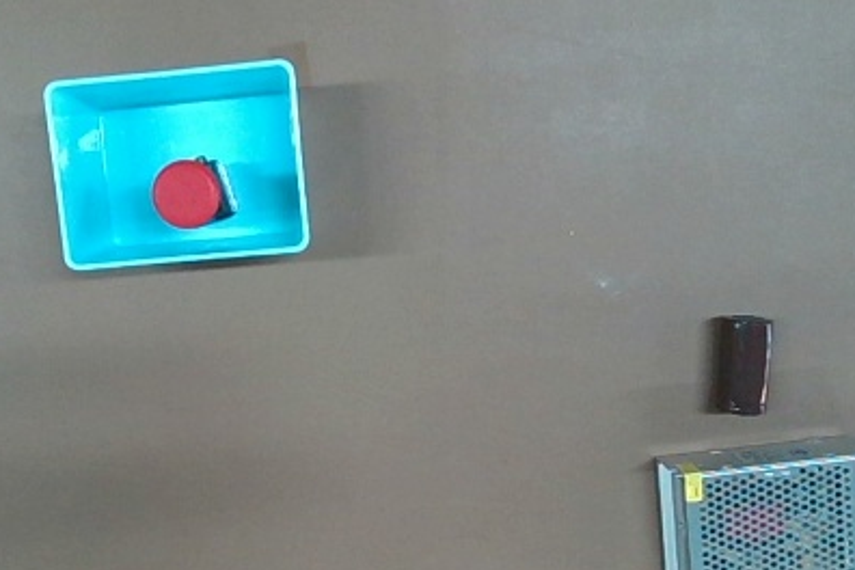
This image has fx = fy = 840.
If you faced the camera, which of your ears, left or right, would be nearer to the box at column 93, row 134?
right
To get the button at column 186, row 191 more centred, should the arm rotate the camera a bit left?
yes
